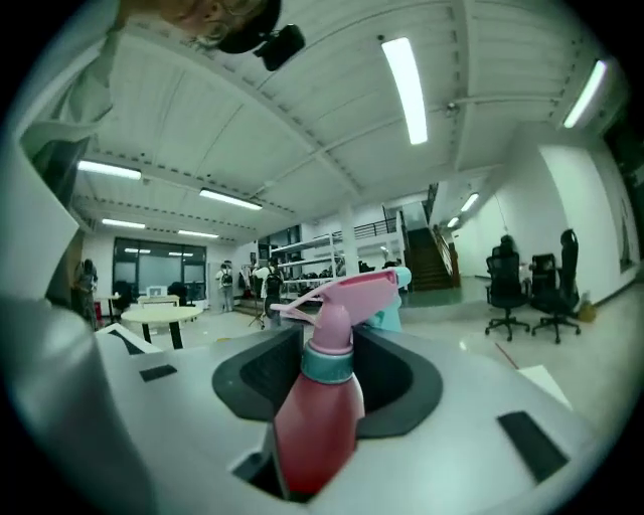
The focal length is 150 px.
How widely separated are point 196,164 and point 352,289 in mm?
3155

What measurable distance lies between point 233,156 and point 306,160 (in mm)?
1184

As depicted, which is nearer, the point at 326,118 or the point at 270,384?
the point at 270,384

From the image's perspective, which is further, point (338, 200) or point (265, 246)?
point (265, 246)

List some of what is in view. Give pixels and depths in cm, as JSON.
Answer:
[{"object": "teal collar", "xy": [329, 365], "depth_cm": 8.1}]

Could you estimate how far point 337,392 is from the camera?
79mm

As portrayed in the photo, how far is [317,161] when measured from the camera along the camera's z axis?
238.3cm

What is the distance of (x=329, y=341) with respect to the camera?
0.088 m

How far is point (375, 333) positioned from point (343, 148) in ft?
8.929

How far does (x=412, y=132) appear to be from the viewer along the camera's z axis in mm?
1350

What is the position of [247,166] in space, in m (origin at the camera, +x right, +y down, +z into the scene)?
(-1.342, -1.511, 2.244)

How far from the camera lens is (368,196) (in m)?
3.334

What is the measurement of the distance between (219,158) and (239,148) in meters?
0.419

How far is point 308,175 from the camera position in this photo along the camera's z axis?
2746 mm

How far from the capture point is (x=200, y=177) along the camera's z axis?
217.4 centimetres

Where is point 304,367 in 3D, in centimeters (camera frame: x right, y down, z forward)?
(-1.3, 7.3, 8.4)

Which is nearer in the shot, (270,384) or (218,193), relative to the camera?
(270,384)

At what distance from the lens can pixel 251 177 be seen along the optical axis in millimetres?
2553
